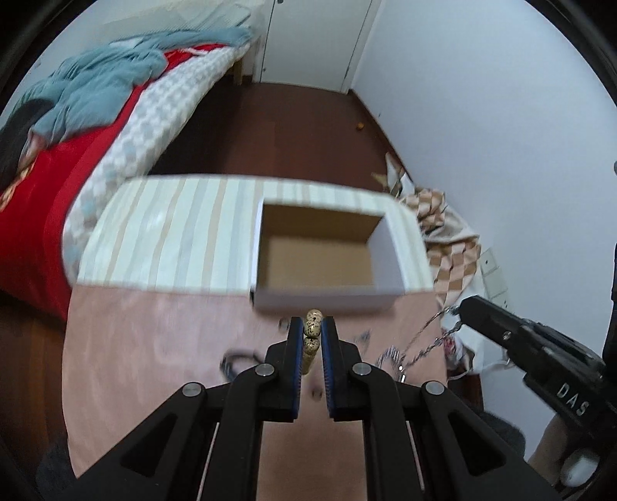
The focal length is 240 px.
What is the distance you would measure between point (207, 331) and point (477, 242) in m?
0.84

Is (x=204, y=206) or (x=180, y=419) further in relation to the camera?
(x=204, y=206)

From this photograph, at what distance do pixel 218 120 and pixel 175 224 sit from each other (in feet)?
4.35

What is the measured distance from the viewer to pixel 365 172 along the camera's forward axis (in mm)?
1254

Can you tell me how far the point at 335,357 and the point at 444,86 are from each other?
4.299 feet

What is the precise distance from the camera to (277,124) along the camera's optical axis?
4.384ft

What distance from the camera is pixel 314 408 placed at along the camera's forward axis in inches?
9.57

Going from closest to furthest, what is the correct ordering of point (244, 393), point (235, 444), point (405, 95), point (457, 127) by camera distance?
1. point (235, 444)
2. point (244, 393)
3. point (457, 127)
4. point (405, 95)

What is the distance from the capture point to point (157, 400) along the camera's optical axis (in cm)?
20.1

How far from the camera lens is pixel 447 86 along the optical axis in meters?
0.77

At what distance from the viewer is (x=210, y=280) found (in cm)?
29.5

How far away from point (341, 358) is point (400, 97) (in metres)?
1.64

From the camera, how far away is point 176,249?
303 millimetres

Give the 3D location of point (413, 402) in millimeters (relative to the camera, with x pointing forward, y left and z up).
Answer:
(63, -35, -47)

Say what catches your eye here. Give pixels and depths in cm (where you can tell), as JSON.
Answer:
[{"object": "striped cloth", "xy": [174, 227], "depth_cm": 31.9}, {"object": "red cover", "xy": [58, 174]}, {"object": "chain", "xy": [422, 353]}, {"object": "open white cardboard box", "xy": [266, 239]}]

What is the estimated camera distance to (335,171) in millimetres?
1194

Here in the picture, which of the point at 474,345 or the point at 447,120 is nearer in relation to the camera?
the point at 474,345

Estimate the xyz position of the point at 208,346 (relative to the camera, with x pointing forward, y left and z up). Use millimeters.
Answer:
(253, 122, -102)
